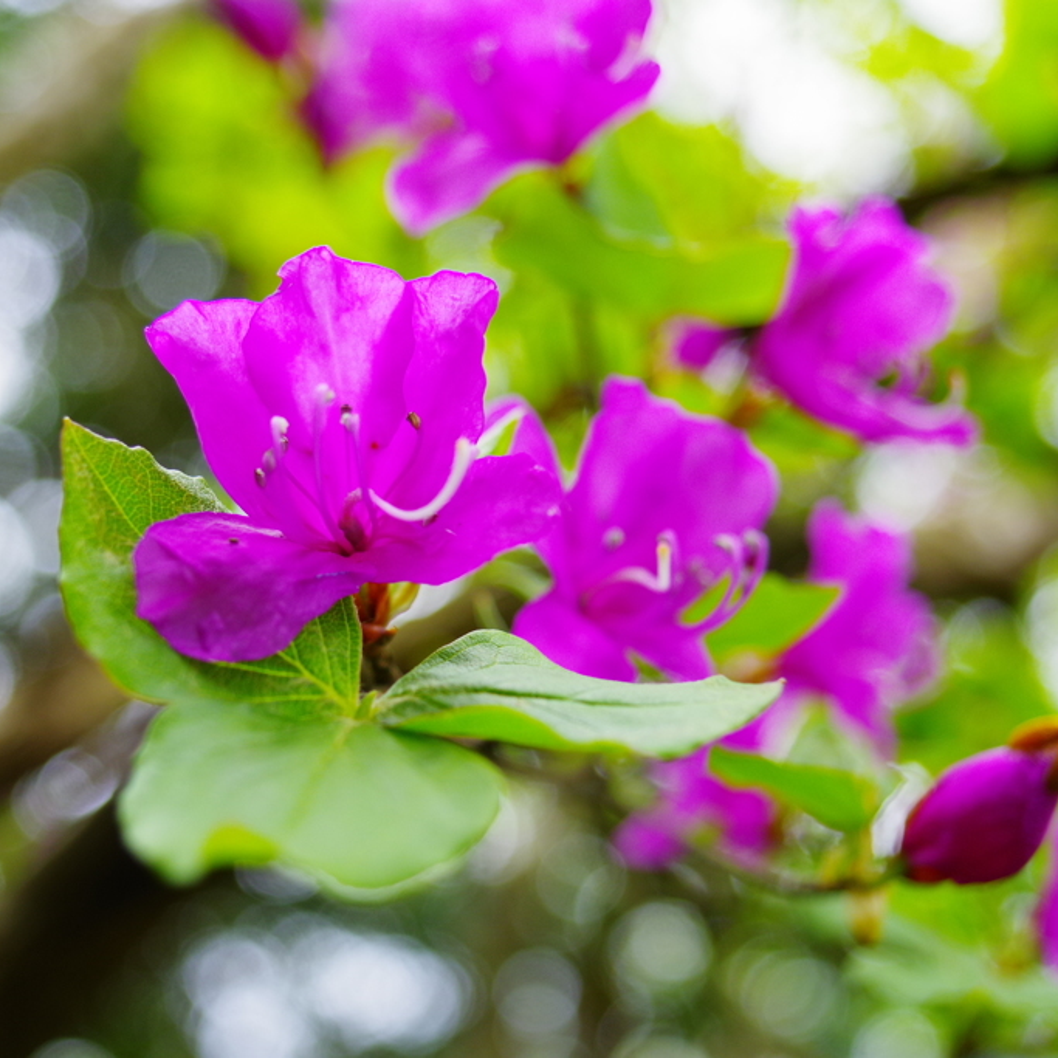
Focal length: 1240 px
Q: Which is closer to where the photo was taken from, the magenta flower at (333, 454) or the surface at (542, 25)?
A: the magenta flower at (333, 454)
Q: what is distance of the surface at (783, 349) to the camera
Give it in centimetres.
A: 17.6 centimetres
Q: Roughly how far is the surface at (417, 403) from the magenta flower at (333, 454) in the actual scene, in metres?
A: 0.010 metres
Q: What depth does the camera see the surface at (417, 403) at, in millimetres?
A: 124 millimetres
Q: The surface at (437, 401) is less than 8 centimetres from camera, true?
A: no
